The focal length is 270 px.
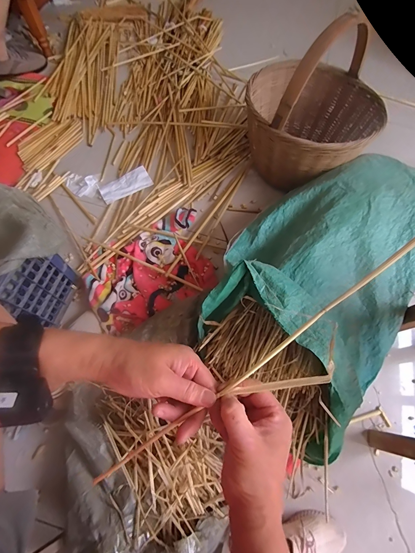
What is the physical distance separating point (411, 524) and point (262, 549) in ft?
2.296

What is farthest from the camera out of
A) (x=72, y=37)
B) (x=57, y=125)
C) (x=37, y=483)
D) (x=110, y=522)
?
(x=72, y=37)

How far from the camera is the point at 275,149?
79.4 cm

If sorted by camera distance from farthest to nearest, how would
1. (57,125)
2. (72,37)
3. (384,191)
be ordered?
1. (72,37)
2. (57,125)
3. (384,191)

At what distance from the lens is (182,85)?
1155 millimetres

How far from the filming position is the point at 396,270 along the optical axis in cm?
67.8

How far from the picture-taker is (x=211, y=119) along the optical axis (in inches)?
43.19

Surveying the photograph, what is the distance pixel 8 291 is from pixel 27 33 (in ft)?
4.947

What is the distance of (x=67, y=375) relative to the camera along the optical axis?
275 millimetres

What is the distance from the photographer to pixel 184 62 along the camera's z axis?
1.205 metres

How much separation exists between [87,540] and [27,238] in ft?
1.891

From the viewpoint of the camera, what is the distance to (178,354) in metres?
0.282

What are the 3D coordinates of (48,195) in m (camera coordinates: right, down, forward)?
(-0.538, -0.274, 0.923)

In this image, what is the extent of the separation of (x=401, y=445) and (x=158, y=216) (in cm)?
87.0

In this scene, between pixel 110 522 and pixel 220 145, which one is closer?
pixel 110 522

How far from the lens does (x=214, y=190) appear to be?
38.45 inches

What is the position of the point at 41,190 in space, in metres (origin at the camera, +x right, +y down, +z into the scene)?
(-0.560, -0.292, 0.922)

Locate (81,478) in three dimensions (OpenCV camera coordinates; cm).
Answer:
(-25.7, 41.4, 55.9)

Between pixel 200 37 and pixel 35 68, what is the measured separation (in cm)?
75.3

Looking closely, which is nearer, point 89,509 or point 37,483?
point 89,509

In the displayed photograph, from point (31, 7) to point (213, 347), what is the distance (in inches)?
57.93

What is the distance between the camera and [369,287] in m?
0.647
